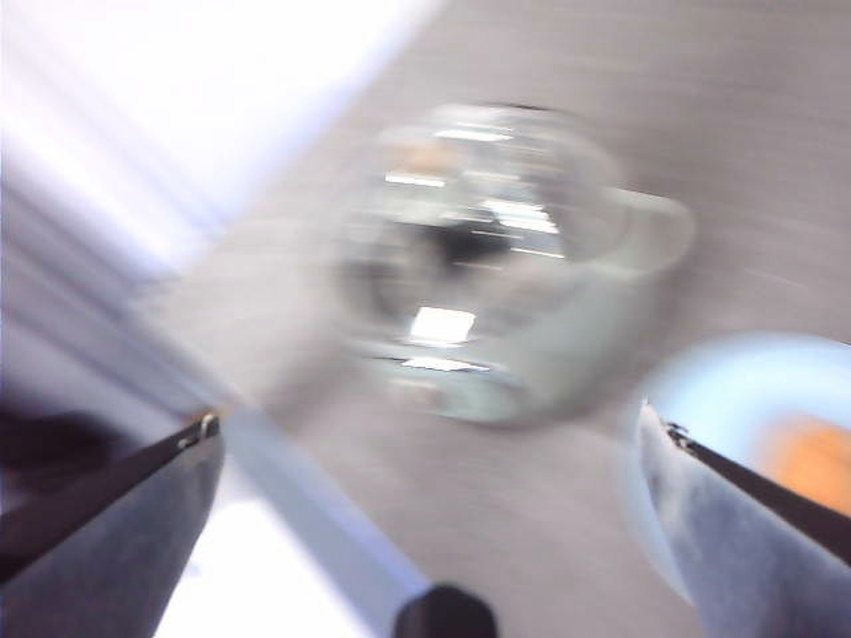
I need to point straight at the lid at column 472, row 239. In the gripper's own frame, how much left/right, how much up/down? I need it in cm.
3.6 right and 6.3 down

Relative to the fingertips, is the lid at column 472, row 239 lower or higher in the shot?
higher

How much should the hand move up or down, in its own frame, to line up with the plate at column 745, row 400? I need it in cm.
13.4 down

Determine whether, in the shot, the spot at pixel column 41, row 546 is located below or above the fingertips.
below

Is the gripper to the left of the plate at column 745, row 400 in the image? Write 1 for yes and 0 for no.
1

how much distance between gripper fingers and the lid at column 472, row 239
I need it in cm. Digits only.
44.0

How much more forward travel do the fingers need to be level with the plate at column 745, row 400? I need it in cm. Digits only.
25.5

